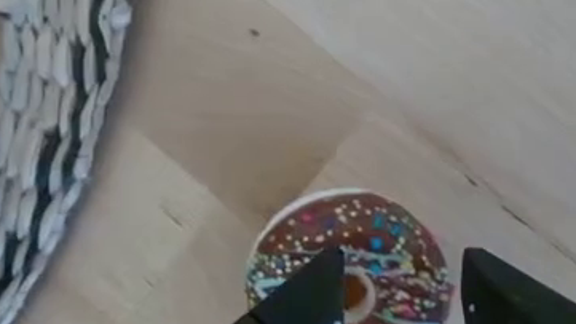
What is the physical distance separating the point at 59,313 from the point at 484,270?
0.402 ft

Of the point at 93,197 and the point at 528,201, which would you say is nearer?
the point at 528,201

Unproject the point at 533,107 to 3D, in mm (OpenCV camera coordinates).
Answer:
(63, -14, 126)

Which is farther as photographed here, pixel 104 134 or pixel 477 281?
pixel 104 134

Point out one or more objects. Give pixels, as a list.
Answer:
- chocolate sprinkle donut [359, 259]

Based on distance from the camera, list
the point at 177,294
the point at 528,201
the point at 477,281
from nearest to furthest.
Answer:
1. the point at 477,281
2. the point at 528,201
3. the point at 177,294

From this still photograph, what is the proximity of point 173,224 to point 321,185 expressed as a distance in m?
0.042

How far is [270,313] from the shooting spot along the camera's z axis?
75 mm

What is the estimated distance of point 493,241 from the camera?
13.1 cm

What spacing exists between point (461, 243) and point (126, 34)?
0.104m

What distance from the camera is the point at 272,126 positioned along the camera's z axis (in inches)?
5.53

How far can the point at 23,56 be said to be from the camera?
147mm

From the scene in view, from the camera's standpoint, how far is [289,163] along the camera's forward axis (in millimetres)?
141

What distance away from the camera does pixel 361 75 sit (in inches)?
5.33

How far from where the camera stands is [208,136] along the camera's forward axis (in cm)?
14.4

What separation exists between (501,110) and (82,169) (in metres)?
0.110

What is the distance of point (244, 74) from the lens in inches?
5.54

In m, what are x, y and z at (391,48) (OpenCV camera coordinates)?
(0.027, -0.029, 0.133)
